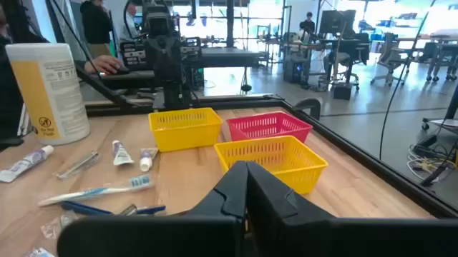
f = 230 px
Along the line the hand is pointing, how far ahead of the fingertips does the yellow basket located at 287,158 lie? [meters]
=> 0.30 m
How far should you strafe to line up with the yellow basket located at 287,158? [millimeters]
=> Right by 103 mm
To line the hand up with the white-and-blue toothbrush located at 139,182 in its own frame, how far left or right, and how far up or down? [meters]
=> Left by 0.15 m, down by 0.15 m
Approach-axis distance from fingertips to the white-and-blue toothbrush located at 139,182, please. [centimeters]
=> 22 cm
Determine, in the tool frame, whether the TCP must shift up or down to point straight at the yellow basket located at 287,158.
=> Down
